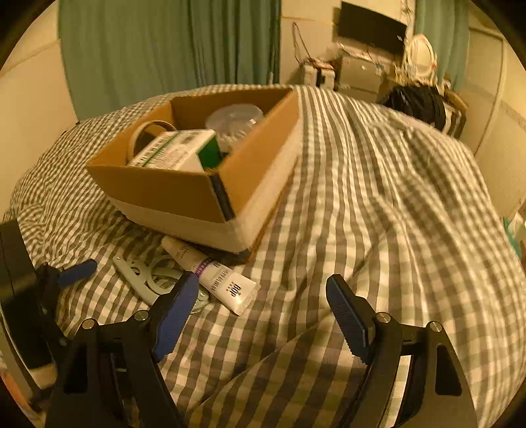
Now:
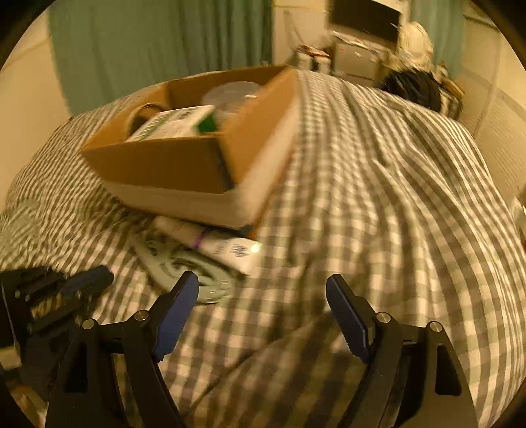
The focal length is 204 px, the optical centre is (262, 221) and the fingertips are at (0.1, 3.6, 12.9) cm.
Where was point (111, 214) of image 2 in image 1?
[115, 228]
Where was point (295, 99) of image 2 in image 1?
[297, 122]
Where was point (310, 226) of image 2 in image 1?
[305, 252]
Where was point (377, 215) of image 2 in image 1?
[371, 241]
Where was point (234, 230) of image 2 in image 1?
[233, 254]
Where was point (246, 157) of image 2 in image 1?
[246, 188]
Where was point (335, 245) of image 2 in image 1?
[328, 271]
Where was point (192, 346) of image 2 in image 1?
[190, 358]
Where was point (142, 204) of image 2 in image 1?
[145, 222]
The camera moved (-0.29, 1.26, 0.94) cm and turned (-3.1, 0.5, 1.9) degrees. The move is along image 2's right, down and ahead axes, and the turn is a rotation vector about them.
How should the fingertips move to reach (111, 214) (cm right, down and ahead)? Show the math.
Same point in image 1: (115, 228)
Lens distortion: too large to triangulate
Depth by eye ≈ 22.7 cm
Right of the camera ≈ -21.1 cm
Down from the camera ≈ -0.9 cm
Offset = (right, down, depth) − fingertips = (-21.1, -0.9, 22.7) − (0.1, 3.6, 12.9) = (-21.2, -4.5, 9.8) cm
Between the fingers? no
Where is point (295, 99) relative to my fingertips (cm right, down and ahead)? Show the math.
Same point in image 1: (297, 122)
Lens distortion: too large to triangulate
Depth by eye ≈ 20.4 cm
Right of the camera ≈ 3.8 cm
Down from the camera ≈ -14.1 cm
Offset = (right, down, depth) − fingertips = (3.8, -14.1, 20.4) − (0.1, 3.6, 12.9) = (3.7, -17.7, 7.5) cm
Between the fingers? no
